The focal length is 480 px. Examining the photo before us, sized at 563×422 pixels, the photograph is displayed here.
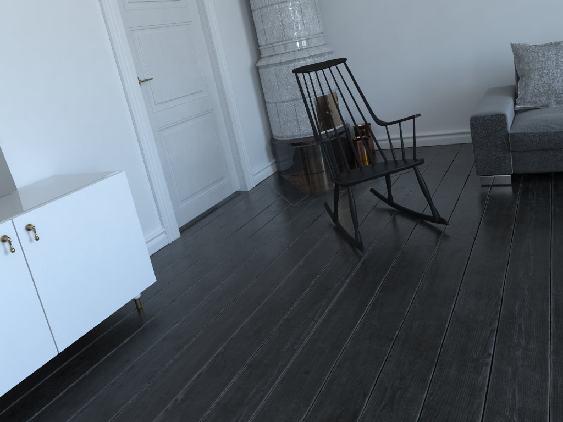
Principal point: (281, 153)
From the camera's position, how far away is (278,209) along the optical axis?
361 centimetres

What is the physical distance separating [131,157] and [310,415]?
2096mm

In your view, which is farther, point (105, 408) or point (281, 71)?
point (281, 71)

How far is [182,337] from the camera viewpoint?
2180 millimetres

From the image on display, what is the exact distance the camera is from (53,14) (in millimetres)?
2753

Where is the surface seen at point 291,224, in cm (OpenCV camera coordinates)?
(7, 48, 325)

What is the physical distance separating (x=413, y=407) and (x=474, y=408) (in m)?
0.18

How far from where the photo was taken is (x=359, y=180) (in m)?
2.60

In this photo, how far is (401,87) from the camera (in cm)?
443

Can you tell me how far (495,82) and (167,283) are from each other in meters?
3.06

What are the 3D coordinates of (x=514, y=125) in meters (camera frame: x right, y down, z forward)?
(1.50, -0.18, 3.11)

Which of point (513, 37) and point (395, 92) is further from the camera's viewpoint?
point (395, 92)

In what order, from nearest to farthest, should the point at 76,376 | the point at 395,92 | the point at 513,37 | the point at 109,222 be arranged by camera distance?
the point at 76,376 < the point at 109,222 < the point at 513,37 < the point at 395,92

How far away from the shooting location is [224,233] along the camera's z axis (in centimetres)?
336

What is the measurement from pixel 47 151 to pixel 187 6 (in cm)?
174

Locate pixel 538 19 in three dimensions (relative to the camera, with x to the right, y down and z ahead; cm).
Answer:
(200, -104, 377)

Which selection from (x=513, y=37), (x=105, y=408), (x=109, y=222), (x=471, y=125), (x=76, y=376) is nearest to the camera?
(x=105, y=408)

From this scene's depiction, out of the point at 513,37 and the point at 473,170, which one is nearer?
the point at 473,170

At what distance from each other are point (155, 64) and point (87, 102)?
0.72 metres

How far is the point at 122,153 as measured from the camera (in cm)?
311

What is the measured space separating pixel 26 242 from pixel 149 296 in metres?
0.87

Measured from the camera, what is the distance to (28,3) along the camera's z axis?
263cm

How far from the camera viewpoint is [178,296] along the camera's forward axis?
258cm
